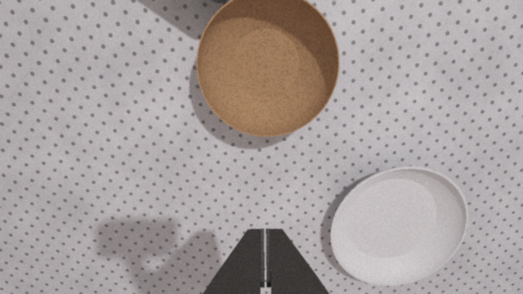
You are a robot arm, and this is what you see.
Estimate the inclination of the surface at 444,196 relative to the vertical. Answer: ~53 degrees.
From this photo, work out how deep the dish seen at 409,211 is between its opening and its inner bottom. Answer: ~18 mm.
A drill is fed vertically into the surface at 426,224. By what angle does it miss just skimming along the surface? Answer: ~90 degrees.
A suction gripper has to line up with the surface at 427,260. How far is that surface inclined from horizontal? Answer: ~45 degrees.
